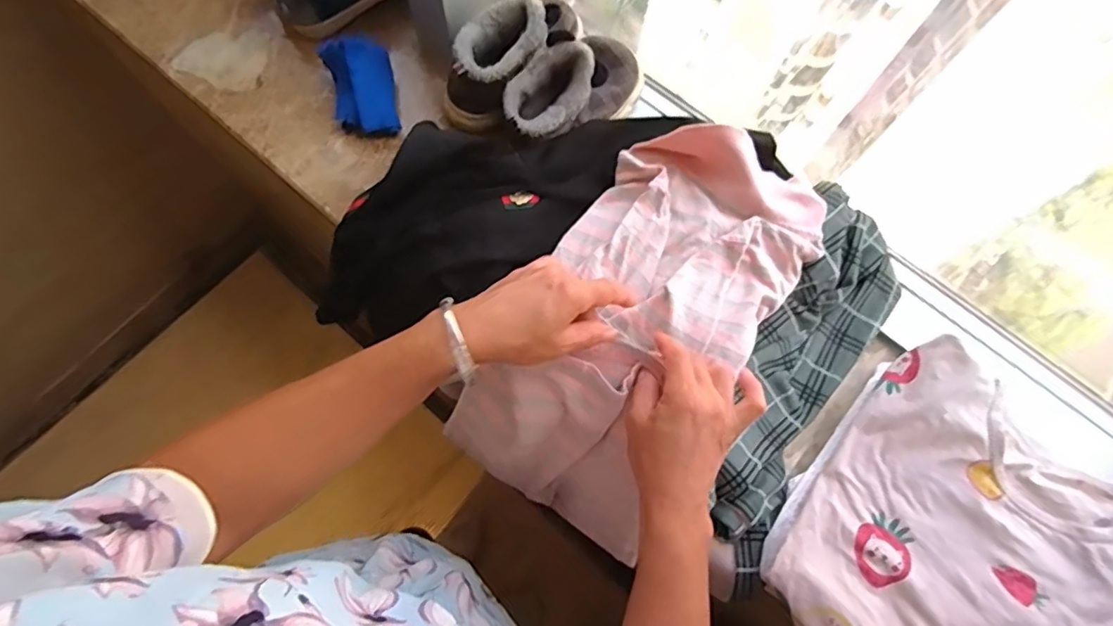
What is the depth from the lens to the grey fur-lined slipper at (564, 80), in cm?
63.4
